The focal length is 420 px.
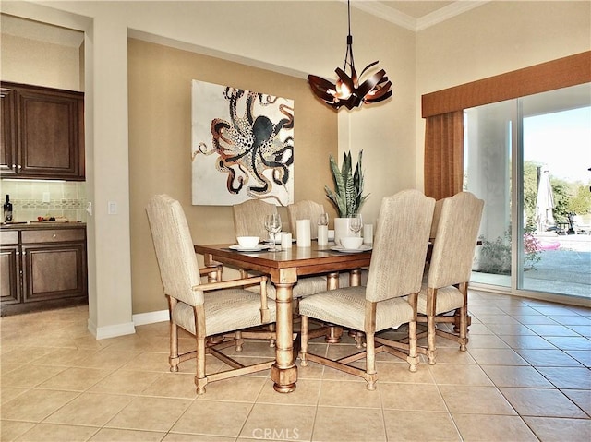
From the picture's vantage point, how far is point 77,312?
4.08 meters

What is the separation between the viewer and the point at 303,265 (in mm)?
2207

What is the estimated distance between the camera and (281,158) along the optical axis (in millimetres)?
4387

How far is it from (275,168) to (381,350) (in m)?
2.38

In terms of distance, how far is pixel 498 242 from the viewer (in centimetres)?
490

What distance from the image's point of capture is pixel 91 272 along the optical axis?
330cm

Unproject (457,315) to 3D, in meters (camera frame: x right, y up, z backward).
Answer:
(1.20, -0.70, -3.09)

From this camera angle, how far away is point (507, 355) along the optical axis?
2.73 meters

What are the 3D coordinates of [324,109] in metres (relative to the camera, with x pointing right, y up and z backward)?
(0.34, 1.31, -4.88)

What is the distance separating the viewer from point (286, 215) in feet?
14.8

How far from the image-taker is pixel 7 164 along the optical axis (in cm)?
423

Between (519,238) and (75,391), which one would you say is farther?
(519,238)

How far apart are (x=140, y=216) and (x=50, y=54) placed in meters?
2.51

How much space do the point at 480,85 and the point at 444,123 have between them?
619 millimetres

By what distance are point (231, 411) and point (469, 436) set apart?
1.06 meters

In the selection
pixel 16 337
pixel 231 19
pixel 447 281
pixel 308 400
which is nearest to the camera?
pixel 308 400

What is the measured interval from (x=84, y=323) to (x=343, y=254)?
8.36 ft

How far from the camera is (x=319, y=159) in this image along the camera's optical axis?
15.9 feet

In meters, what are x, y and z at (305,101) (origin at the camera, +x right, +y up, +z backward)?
(0.11, 1.35, -4.70)

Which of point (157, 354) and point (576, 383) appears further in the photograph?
point (157, 354)

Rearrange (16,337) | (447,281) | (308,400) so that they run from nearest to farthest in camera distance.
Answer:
(308,400)
(447,281)
(16,337)

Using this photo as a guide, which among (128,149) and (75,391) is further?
(128,149)

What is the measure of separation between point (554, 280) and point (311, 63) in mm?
3485
